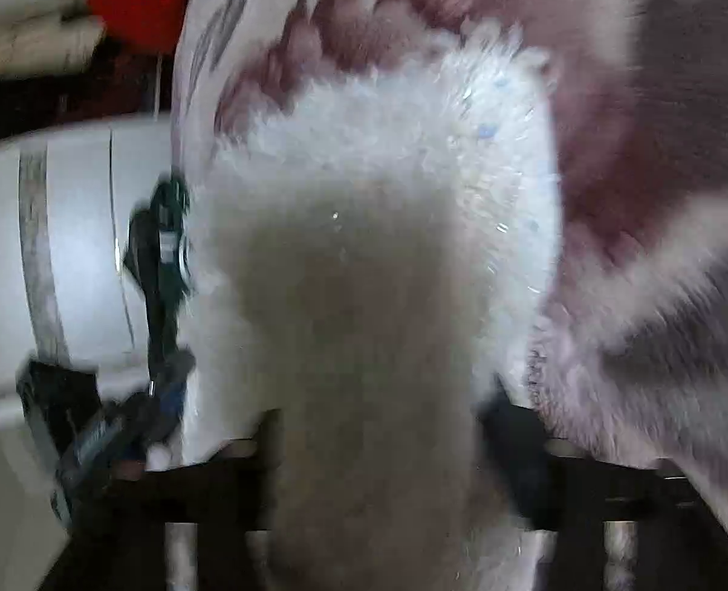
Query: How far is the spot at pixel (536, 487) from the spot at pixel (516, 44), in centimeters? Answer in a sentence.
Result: The spot at pixel (516, 44) lies at a distance from the spot at pixel (536, 487) of about 14.1 centimetres.
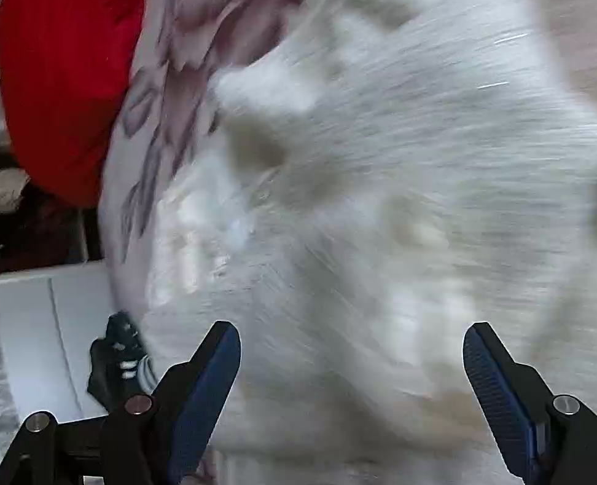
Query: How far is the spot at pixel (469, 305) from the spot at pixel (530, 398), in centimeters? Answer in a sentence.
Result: The spot at pixel (530, 398) lies at a distance from the spot at pixel (469, 305) of about 8.6 centimetres.
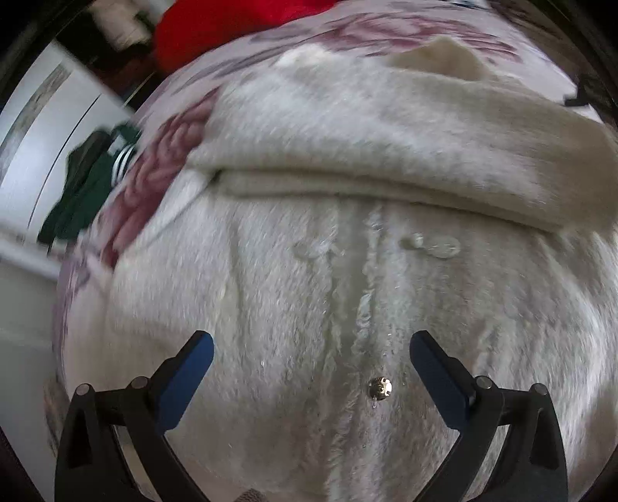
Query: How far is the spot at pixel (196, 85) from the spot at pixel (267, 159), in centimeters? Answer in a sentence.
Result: The spot at pixel (267, 159) lies at a distance from the spot at pixel (196, 85) of about 47.9 centimetres.
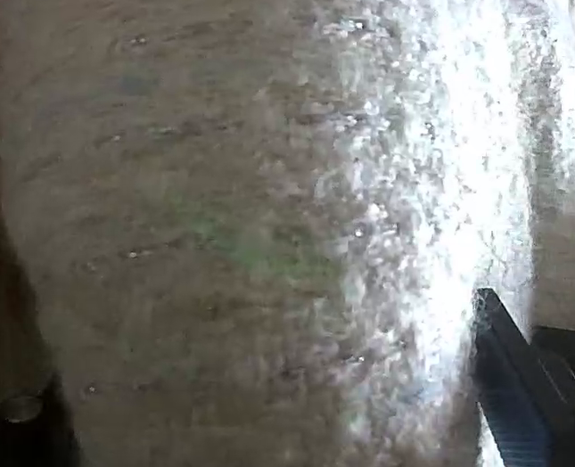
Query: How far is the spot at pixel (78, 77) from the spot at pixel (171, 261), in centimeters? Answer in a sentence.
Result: The spot at pixel (171, 261) lies at a distance from the spot at pixel (78, 77) of about 3.5 centimetres.
